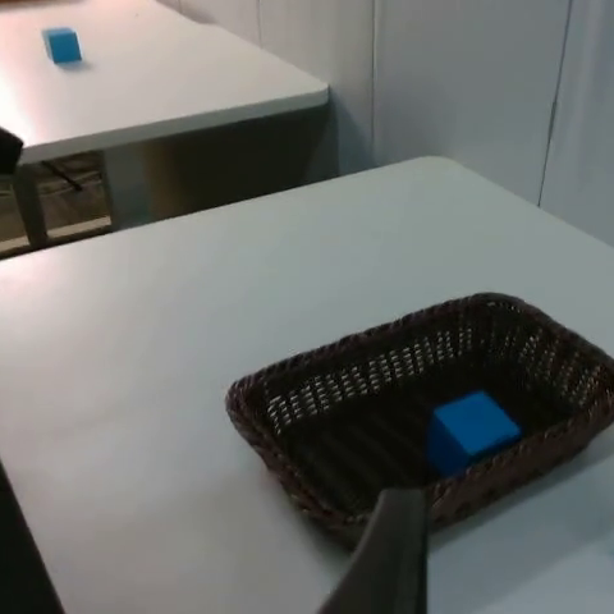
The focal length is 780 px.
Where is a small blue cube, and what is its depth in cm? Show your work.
Pixel: (63, 46)
Edge pixels: (47, 50), (78, 43)
Size in the image = √((78 − 47)² + (50 − 43)²) = 32 px
Real size ≈ 5.5 cm
Distance = focal length × real size / size in the image = 780 × 5.5 / 32 = 134.1 cm
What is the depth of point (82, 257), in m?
0.873
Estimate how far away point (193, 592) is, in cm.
52.3
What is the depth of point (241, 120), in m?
1.296
